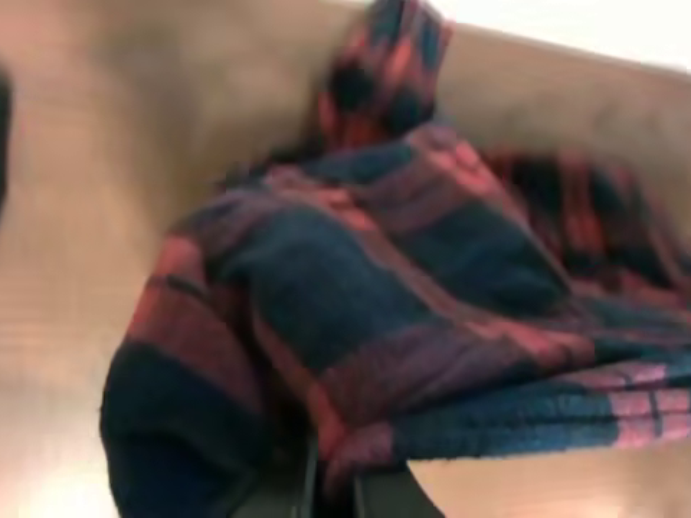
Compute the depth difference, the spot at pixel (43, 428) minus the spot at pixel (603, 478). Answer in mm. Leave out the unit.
-196
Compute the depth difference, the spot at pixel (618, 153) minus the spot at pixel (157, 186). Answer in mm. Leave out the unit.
203
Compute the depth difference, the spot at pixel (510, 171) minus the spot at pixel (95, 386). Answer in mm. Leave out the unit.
163
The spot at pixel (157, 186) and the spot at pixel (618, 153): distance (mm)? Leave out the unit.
523
